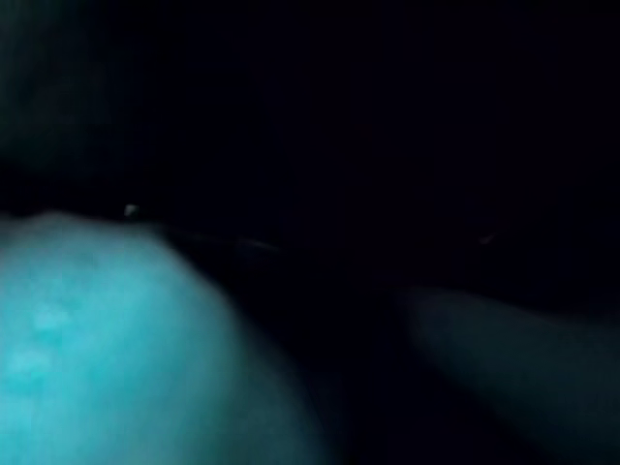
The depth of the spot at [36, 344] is 2.6 inches.
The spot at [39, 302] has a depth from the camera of 3.1 inches.
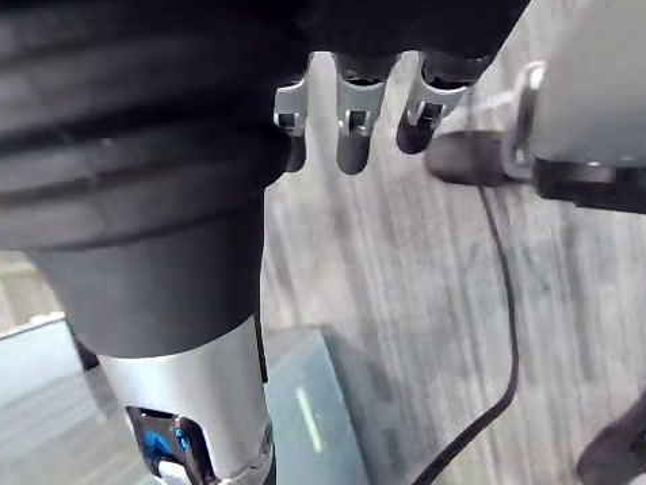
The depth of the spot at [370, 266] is 24.5 inches.
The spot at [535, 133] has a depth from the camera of 9.7 inches.
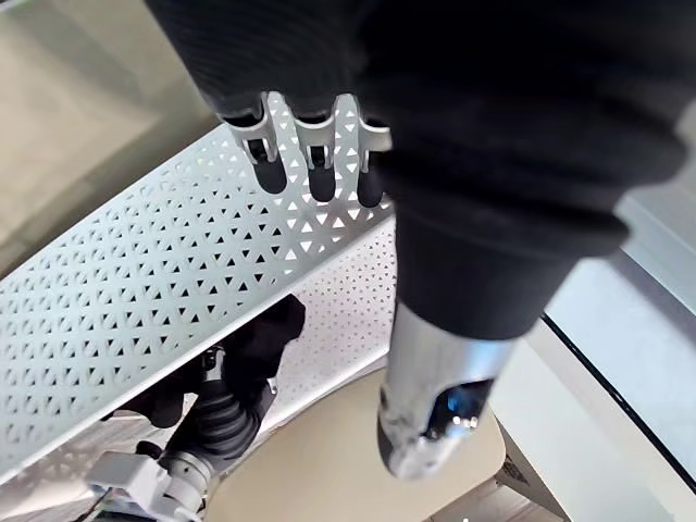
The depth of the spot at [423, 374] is 3.6 inches.
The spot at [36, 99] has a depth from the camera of 6.1 inches.
